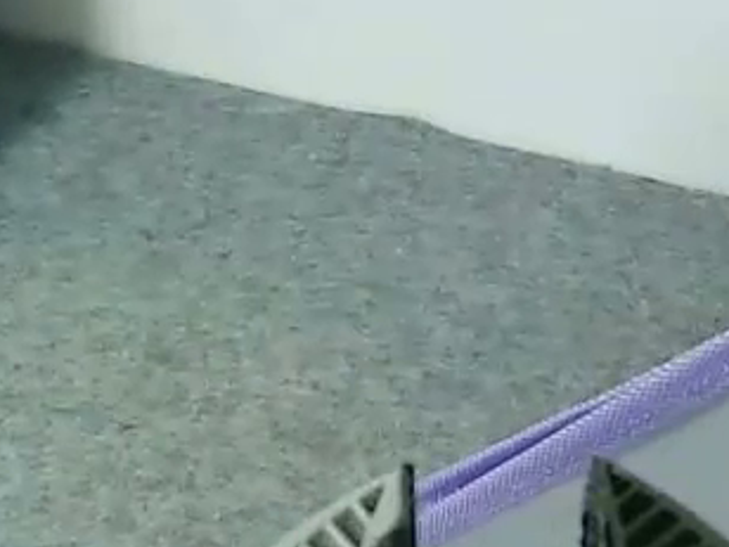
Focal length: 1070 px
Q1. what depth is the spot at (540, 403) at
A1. about 44.4 centimetres

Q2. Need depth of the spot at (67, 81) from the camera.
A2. about 57.1 centimetres

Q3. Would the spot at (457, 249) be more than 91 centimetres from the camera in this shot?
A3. no

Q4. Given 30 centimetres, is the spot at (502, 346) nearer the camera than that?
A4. no

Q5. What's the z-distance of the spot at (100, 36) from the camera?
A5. about 58.6 centimetres

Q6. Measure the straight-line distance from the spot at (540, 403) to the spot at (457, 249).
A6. about 9.5 centimetres

